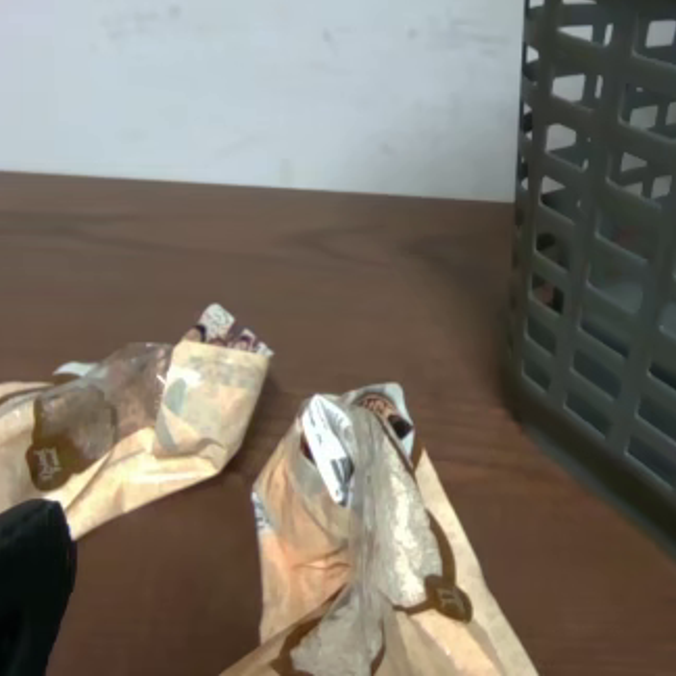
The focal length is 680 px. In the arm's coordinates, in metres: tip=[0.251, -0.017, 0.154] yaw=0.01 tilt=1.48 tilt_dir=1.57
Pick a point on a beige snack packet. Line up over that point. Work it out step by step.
Beige snack packet: pixel (380, 606)
Going straight down, the gripper lands: below the picture
Gap right in the picture ≈ 0.007 m
Gap up in the picture ≈ 0.085 m
Picture right, in the arm's axes = (cos(yaw), sin(yaw)) = (cos(0.01), sin(0.01)) = (1.000, 0.010)
Picture up, in the arm's axes = (-sin(yaw), cos(yaw)) = (-0.010, 1.000)
Move = gap right × picture right + gap up × picture up = 0.007 × (1.000, 0.010) + 0.085 × (-0.010, 1.000) = (0.006, 0.085) m
New position = tip + move = (0.251, -0.017) + (0.006, 0.085) = (0.257, 0.068) m
Length of the move = √(0.006² + 0.085²) = 0.085 m
Lined up already (within 0.02 m)? 0.085 ≥ 0.02, so no
